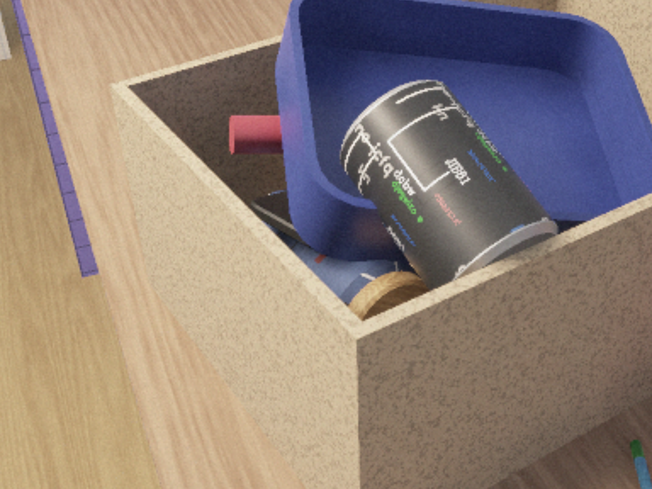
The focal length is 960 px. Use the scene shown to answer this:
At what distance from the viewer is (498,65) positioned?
0.687 metres

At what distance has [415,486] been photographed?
528mm

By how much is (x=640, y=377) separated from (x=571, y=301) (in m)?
0.127

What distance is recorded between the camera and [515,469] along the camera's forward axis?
581mm

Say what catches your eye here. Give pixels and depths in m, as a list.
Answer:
- tray [501, 75]: 0.681 m

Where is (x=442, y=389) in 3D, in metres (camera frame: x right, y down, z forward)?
(0.060, 0.075, 0.494)

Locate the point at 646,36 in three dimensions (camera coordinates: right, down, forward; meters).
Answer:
(0.248, -0.161, 0.743)

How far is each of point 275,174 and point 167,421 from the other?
0.218 m

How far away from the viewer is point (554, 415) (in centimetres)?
57.2

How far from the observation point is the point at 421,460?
0.518 metres

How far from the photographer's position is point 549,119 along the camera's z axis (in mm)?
664

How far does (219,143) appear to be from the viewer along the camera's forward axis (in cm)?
70.4

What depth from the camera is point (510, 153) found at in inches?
25.01
